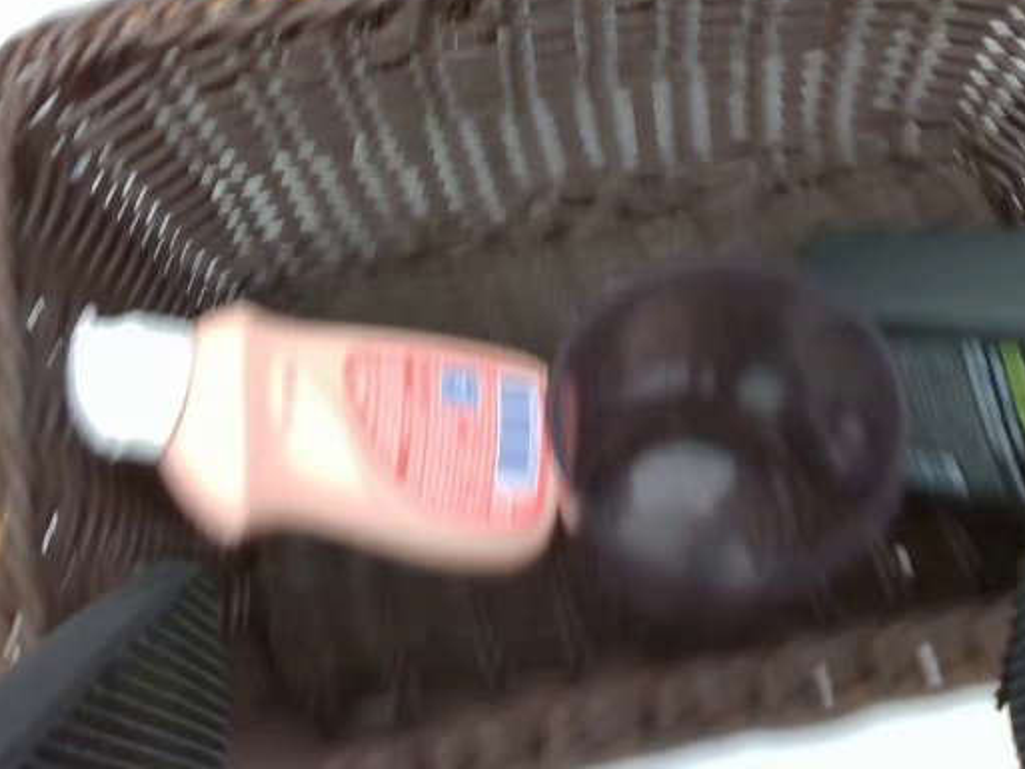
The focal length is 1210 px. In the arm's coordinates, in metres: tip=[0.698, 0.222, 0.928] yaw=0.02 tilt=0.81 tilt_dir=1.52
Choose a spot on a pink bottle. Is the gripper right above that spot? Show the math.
Pink bottle: at (394, 444)
Going straight down, the gripper lands at: (555, 690)
Error right in the image ≈ -0.035 m
Error up in the image ≈ 0.057 m
Image right, in the arm's axes = (cos(yaw), sin(yaw)) = (cos(0.02), sin(0.02)) = (1.000, 0.020)
Image up, in the arm's axes = (-sin(yaw), cos(yaw)) = (-0.020, 1.000)
Move = error right × image right + error up × image up = -0.035 × (1.000, 0.020) + 0.057 × (-0.020, 1.000) = (-0.036, 0.056) m
Target = tip + move = (0.698, 0.222) + (-0.036, 0.056) = (0.662, 0.278) m
Length of the move = √((-0.036)² + 0.056²) = 0.067 m
Lined up (within 0.02 m)? 0.067 ≥ 0.02, so no
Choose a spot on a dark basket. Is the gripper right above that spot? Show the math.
Dark basket: at (456, 134)
Going straight down, the gripper lands at: (555, 690)
Error right in the image ≈ -0.024 m
Error up in the image ≈ 0.148 m
Image right, in the arm's axes = (cos(yaw), sin(yaw)) = (cos(0.02), sin(0.02)) = (1.000, 0.020)
Image up, in the arm's axes = (-sin(yaw), cos(yaw)) = (-0.020, 1.000)
Move = error right × image right + error up × image up = -0.024 × (1.000, 0.020) + 0.148 × (-0.020, 1.000) = (-0.027, 0.148) m
Target = tip + move = (0.698, 0.222) + (-0.027, 0.148) = (0.671, 0.370) m
Length of the move = √((-0.027)² + 0.148²) = 0.150 m
Lined up (within 0.02 m)? 0.150 ≥ 0.02, so no
